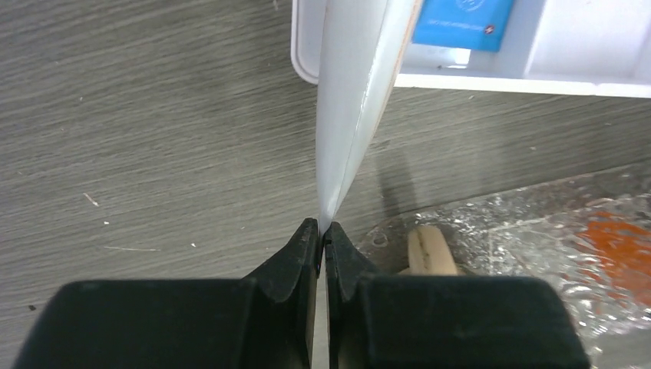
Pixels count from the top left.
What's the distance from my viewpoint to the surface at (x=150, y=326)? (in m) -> 0.031
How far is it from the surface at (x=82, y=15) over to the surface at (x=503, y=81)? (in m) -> 0.202
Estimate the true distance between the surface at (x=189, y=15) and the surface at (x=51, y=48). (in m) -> 0.074
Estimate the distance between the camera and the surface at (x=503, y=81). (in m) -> 0.142
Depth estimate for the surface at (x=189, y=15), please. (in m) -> 0.164
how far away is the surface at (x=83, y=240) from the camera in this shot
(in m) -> 0.219
